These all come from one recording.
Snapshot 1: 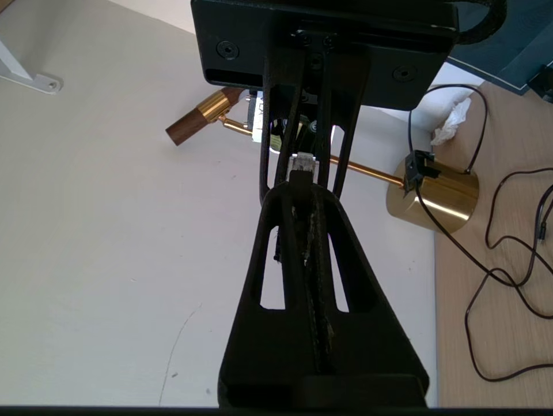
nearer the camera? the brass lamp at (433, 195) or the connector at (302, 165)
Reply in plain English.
I'd say the connector.
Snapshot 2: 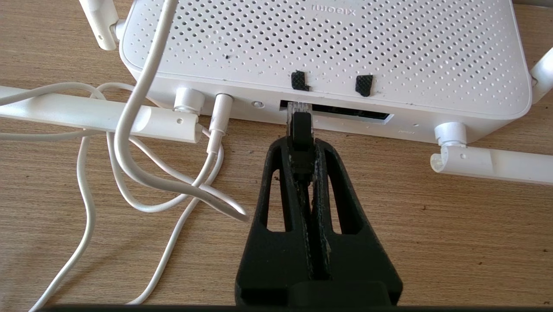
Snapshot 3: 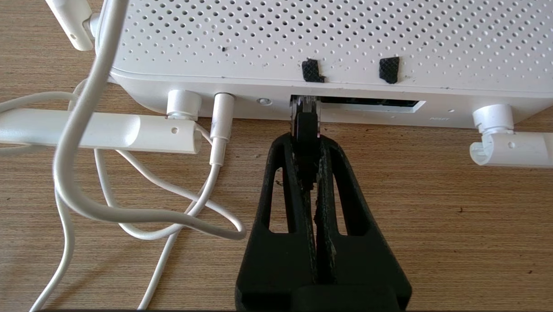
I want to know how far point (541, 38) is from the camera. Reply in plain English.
Somewhere near 4.7 inches.
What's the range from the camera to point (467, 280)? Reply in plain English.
It's roughly 5.3 inches from the lens.
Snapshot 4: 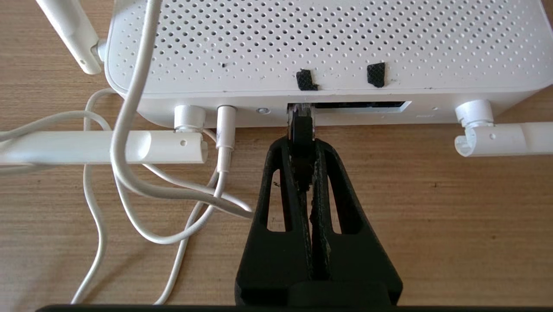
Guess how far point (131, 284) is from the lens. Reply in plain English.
Close to 5.7 inches.
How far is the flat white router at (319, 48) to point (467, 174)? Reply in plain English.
Close to 4.4 inches.
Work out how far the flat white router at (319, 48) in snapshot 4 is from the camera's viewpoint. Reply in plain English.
I'd estimate 4.7 inches.
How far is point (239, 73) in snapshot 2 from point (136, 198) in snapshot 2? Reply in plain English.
Best guess: 3.5 inches.
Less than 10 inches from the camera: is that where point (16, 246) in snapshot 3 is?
Yes
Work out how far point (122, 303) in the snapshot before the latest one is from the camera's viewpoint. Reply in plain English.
5.2 inches or so.
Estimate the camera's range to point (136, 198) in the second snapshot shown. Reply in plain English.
Looks like 6.0 inches.
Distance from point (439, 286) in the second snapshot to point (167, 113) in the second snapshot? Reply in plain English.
About 6.4 inches.
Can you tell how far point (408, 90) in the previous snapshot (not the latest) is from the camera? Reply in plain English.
The depth is 4.5 inches.
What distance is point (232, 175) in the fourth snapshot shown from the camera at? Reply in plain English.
6.2 inches or so.
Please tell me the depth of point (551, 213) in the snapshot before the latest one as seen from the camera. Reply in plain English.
Estimated at 5.5 inches.
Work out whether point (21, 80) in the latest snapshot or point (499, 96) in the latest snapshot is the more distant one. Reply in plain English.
Point (21, 80) in the latest snapshot sits farther back.
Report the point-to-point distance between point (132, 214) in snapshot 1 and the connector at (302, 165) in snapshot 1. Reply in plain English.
That's roughly 19.5 inches.
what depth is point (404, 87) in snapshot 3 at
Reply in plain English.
I'd say 4.5 inches.
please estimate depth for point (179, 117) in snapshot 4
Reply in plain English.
Point (179, 117) in snapshot 4 sits about 4.6 inches away.
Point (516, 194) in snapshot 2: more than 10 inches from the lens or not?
No
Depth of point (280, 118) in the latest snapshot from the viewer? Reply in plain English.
Somewhere near 5.3 inches.
